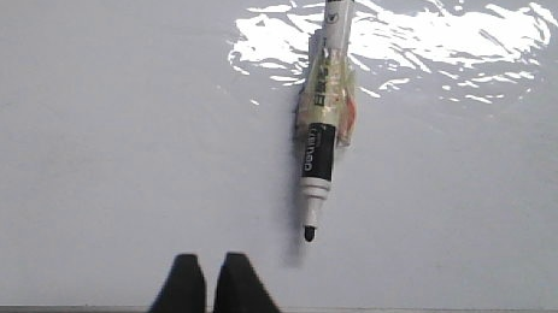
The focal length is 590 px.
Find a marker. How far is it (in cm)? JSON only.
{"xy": [327, 102], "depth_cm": 28.0}
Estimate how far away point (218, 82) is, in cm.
30.9
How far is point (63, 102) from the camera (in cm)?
30.0
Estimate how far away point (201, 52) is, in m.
0.314
